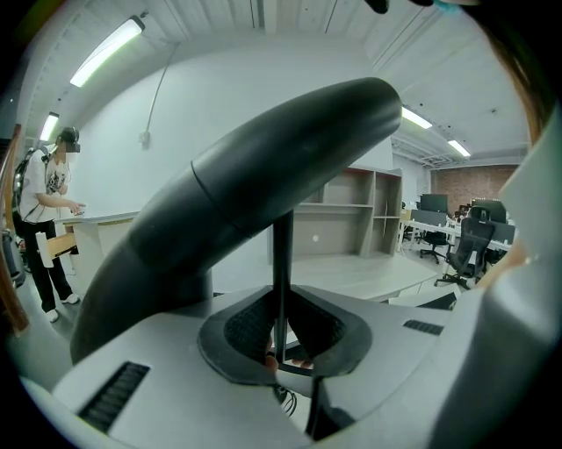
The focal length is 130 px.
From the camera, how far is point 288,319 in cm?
10.1

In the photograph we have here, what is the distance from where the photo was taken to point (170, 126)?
0.67 m

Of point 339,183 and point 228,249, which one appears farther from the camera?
point 339,183

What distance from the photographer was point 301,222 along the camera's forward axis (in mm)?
813

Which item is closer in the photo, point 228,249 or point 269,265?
point 228,249

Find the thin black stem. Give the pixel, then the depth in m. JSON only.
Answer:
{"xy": [284, 262], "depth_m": 0.095}

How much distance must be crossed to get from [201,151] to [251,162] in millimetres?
935

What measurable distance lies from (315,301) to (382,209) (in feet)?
3.43

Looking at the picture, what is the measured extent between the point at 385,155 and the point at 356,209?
503 mm

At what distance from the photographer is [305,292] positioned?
0.304 feet

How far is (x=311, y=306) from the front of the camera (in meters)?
0.08

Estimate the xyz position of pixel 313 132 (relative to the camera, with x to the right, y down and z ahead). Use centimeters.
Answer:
(1.8, -4.9, 6.3)

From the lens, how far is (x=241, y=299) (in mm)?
82

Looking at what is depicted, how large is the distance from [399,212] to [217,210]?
3.457 feet

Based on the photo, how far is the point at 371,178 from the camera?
67.8cm

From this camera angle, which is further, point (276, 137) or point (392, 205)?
point (392, 205)

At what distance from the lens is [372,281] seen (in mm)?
520

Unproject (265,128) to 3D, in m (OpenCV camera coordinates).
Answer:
(-0.008, -0.051, 0.062)
